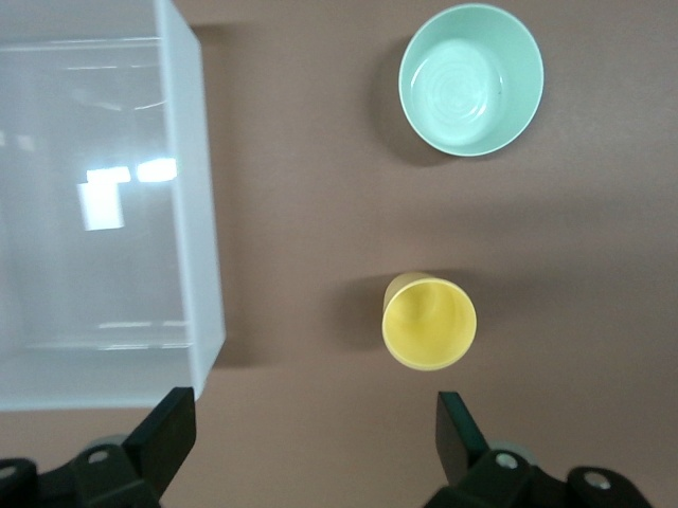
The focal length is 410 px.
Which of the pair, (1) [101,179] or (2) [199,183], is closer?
(2) [199,183]

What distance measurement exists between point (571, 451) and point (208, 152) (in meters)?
0.492

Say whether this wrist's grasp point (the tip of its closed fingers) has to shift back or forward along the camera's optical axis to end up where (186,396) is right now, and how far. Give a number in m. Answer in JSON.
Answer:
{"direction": "back", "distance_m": 0.020}

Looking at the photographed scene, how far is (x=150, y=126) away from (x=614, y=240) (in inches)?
18.32

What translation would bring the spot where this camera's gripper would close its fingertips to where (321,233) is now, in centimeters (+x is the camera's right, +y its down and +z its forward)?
(-1.0, -8.7, 24.0)

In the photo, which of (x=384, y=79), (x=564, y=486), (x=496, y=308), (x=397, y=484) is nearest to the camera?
(x=564, y=486)

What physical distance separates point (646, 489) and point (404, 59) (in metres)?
0.519

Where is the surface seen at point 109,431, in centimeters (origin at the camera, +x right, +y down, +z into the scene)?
(-25.1, 18.7, 44.0)

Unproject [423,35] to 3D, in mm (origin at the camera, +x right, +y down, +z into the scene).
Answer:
(68, -188, 344)

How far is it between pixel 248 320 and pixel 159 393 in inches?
4.33

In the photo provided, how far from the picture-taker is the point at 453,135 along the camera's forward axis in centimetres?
38.6

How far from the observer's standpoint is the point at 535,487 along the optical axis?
0.099m

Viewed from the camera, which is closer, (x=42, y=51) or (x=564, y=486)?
(x=564, y=486)

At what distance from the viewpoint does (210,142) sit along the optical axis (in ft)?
1.278

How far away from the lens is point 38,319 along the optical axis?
0.421m

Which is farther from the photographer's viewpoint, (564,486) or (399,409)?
(399,409)

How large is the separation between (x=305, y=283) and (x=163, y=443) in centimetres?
29.0

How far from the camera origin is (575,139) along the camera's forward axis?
0.388 m

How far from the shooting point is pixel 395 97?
1.256 ft

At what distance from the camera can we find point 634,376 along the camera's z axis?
42.8 centimetres

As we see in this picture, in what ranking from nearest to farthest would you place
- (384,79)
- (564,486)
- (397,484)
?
(564,486) < (384,79) < (397,484)

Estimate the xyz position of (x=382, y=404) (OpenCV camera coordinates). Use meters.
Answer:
(0.043, 0.155, 0.435)

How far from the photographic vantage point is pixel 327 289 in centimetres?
41.4

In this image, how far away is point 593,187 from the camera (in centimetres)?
39.6

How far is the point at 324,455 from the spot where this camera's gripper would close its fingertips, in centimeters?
31.9

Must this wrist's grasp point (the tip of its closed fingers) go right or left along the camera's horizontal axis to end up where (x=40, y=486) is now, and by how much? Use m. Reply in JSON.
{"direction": "left", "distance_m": 0.063}

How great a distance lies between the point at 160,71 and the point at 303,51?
0.441 ft
